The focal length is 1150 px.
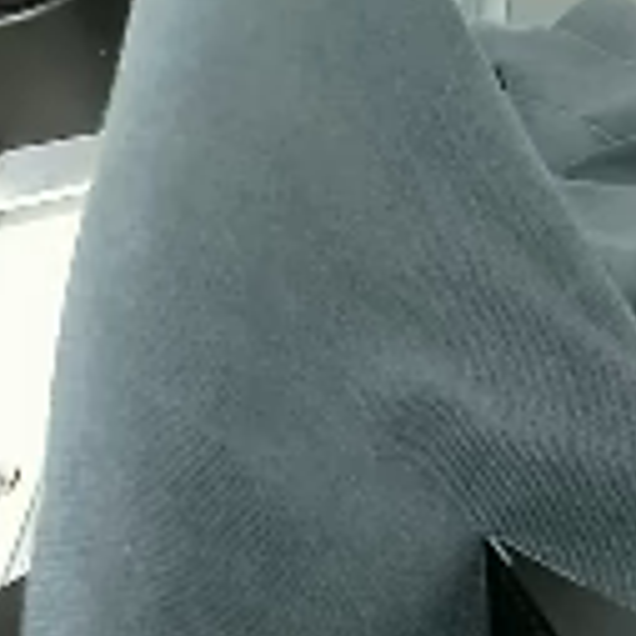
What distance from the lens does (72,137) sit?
2.043ft

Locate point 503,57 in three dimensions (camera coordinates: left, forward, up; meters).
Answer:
(-0.081, 0.520, 0.113)

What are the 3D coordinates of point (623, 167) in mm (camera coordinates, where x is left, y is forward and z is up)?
(-110, 425, 54)

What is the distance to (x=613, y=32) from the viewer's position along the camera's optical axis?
20.24 inches

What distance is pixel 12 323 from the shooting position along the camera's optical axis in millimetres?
550

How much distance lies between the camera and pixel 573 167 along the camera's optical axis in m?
0.442

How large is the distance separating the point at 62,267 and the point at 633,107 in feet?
0.896

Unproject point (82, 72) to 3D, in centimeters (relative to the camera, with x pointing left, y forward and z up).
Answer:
(11.8, 58.9, 12.2)

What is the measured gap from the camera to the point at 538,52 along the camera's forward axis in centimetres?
51.7

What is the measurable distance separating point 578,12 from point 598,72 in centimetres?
4.4

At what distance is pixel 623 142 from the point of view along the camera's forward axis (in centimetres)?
43.1

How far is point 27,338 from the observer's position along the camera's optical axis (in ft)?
1.759

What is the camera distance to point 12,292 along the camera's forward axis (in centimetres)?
56.9

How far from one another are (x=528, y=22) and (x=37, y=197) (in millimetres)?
257

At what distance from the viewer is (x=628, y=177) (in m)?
0.421
